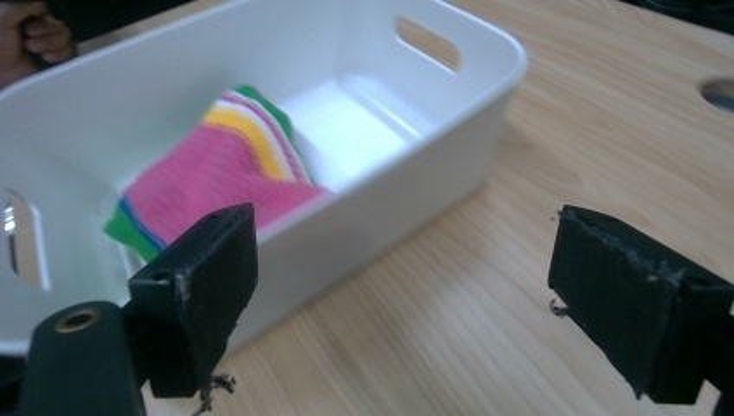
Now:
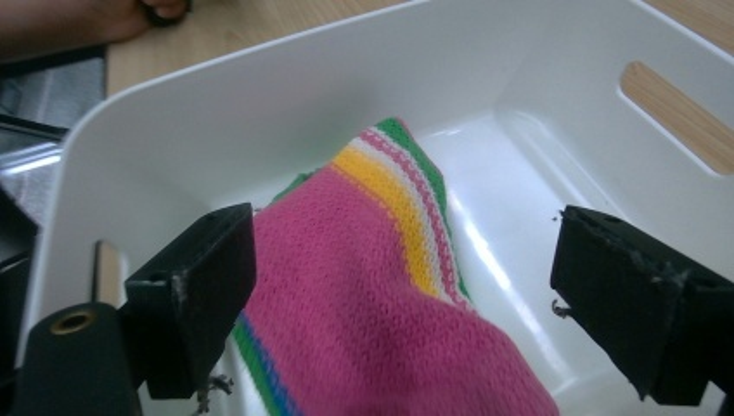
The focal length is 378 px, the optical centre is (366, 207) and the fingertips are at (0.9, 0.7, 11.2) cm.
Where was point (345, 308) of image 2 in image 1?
[221, 203]
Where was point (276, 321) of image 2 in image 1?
[169, 224]
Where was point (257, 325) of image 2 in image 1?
[153, 227]
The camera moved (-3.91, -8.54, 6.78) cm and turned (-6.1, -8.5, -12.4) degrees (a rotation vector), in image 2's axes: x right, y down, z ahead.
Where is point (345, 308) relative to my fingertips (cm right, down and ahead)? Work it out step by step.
Match in image 1: (221, 203)
Lens distortion: small
With the camera's turn undone = (221, 203) rotated by (6.1, 8.5, 12.4) degrees = (289, 140)
Parallax in y = 140 - 308 = -168 px
Pixels from centre = 140 - 207 = -67 px
Depth = (focal length * move down - pixels from centre * move ahead) / parallax = (378 * (-8.54) - (-67) * 6.78) / (-168) = (-3228.12 - (-454.26)) / (-168) = -2773.86 / (-168) = 16.5 cm
Right of the camera = (x - centre x) * depth / focal length = (345 - 366) * 16.5 / 378 = -0.9 cm
Down from the camera = (y - centre y) * depth / focal length = (308 - 207) * 16.5 / 378 = 4.4 cm
Offset = (right, down, depth) - fingertips = (-0.9, 4.4, 16.5) - (0.9, 0.7, 11.2) = (-1.8, 3.7, 5.3) cm
Between the fingers? no
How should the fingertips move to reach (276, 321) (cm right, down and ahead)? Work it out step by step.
Match in image 1: (169, 224)
Lens distortion: small
With the camera's turn undone = (169, 224) rotated by (6.1, 8.5, 12.4) degrees = (239, 150)
Parallax in y = 150 - 321 = -171 px
Pixels from centre = 150 - 207 = -57 px
Depth = (focal length * move down - pixels from centre * move ahead) / parallax = (378 * (-8.54) - (-57) * 6.78) / (-171) = (-3228.12 - (-386.46)) / (-171) = -2841.66 / (-171) = 16.6 cm
Right of the camera = (x - centre x) * depth / focal length = (276 - 366) * 16.6 / 378 = -4.0 cm
Down from the camera = (y - centre y) * depth / focal length = (321 - 207) * 16.6 / 378 = 5.0 cm
Offset = (right, down, depth) - fingertips = (-4.0, 5.0, 16.6) - (0.9, 0.7, 11.2) = (-4.9, 4.3, 5.4) cm
Between the fingers? no
